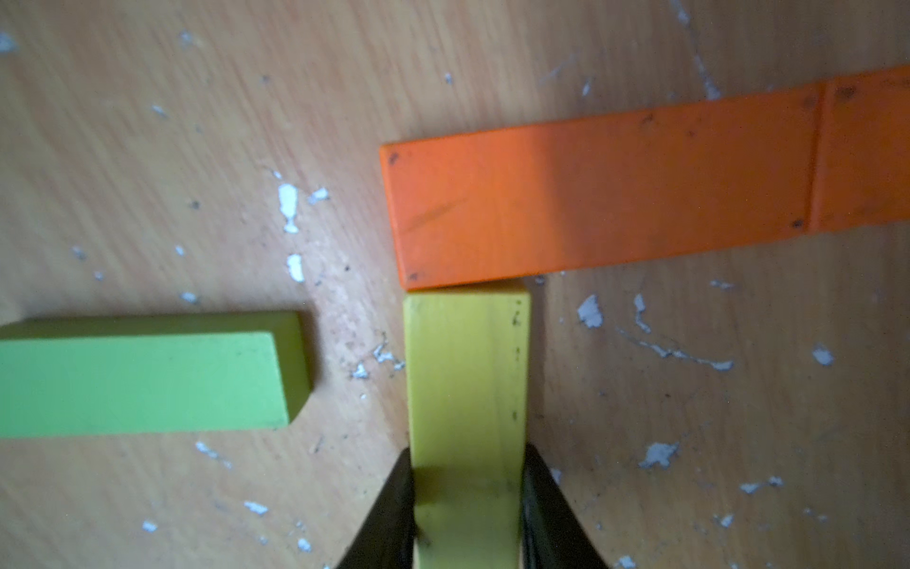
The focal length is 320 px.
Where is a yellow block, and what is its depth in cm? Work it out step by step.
Pixel: (466, 325)
Edge pixels: (410, 425), (525, 425)
Size in pixels = 525 - 410 = 115 px
True size: about 2.8 cm
Distance = focal length * true size / size in pixels = 320 * 2.8 / 115 = 7.8 cm
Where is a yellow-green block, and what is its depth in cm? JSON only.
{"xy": [191, 372], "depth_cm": 7.6}
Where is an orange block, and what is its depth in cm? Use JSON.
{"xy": [687, 178], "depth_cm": 6.6}
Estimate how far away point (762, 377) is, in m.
0.09
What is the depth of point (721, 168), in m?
0.07
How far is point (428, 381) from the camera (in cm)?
7.6
